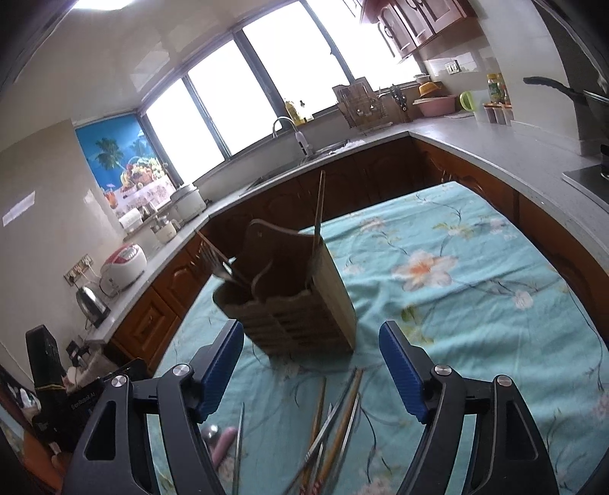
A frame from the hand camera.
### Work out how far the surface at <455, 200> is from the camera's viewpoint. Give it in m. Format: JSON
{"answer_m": 0.443}

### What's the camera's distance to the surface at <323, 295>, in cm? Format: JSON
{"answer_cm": 24.1}

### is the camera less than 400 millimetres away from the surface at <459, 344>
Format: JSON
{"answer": true}

